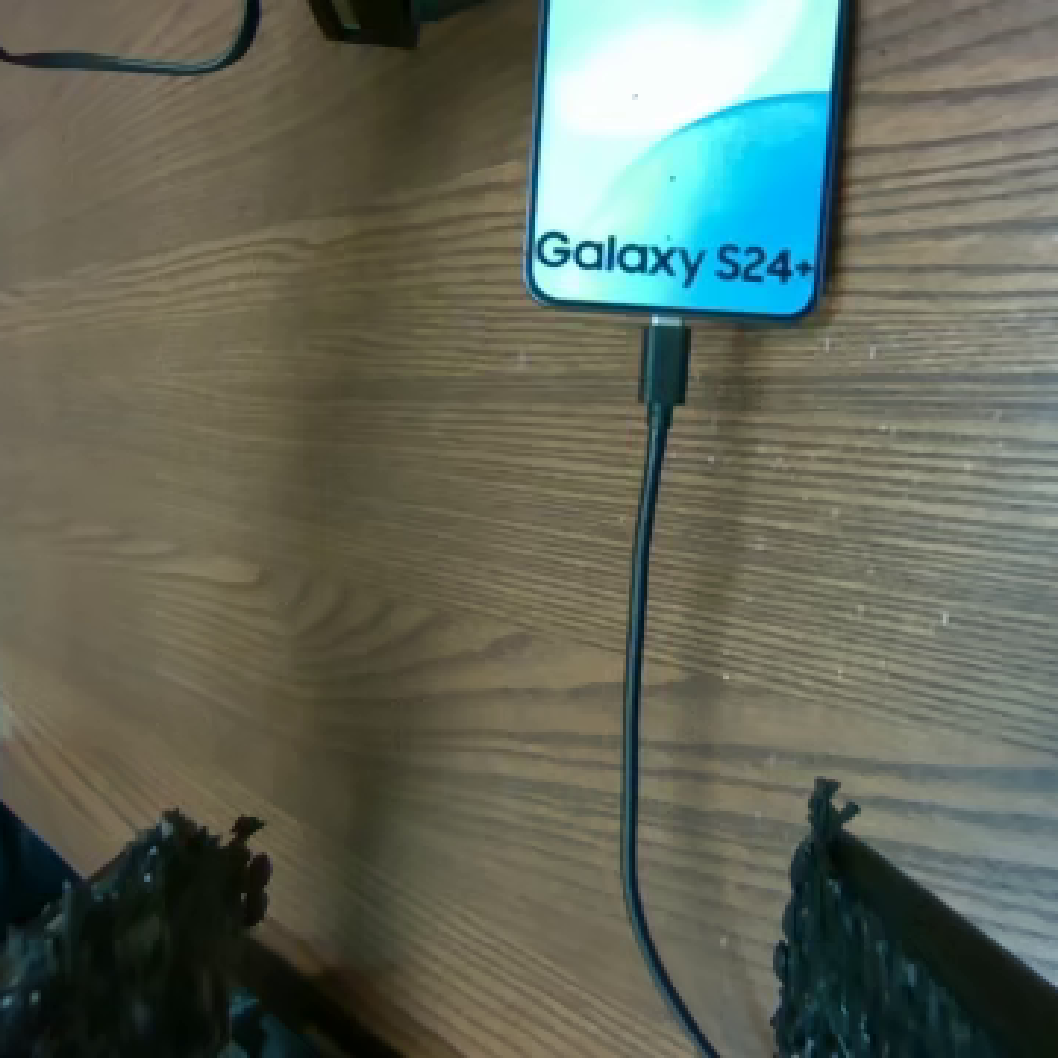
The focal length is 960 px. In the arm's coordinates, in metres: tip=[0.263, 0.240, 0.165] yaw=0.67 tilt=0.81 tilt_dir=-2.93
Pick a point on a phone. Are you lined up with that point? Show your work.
Phone: pixel (692, 86)
Going straight down, the gripper lands at: (1046, 623)
Offset right in the image: about -0.082 m
Offset up in the image: about 0.131 m
Image right, in the arm's axes = (cos(yaw), sin(yaw)) = (cos(0.67), sin(0.67)) = (0.784, 0.621)
Image up, in the arm's axes = (-sin(yaw), cos(yaw)) = (-0.621, 0.784)
Move = offset right * image right + offset up * image up = -0.082 * (0.784, 0.621) + 0.131 * (-0.621, 0.784) = (-0.146, 0.052) m
New position = tip + move = (0.263, 0.240) + (-0.146, 0.052) = (0.117, 0.292) m
Length of the move = sqrt((-0.146)^2 + 0.052^2) = 0.155 m
Lined up (within 0.02 m)? 0.155 >= 0.02, so no
